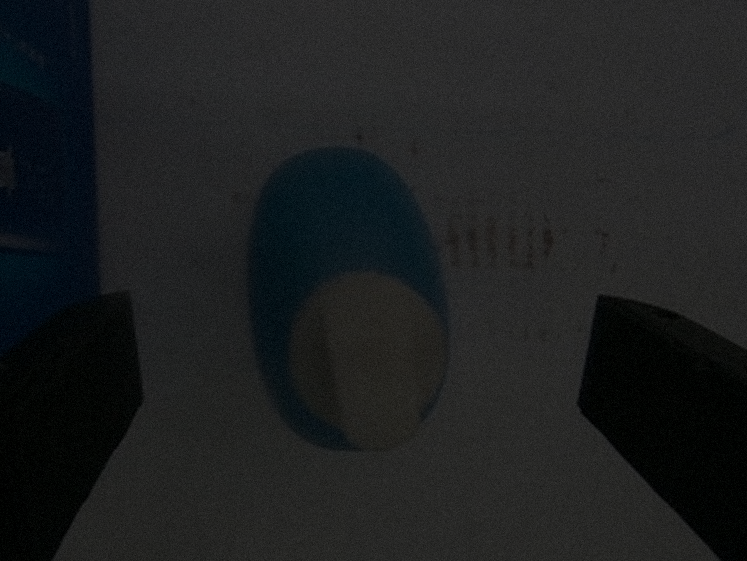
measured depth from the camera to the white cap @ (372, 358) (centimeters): 9.7
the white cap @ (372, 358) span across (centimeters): 3.2
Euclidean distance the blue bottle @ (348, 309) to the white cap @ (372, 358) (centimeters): 1.1
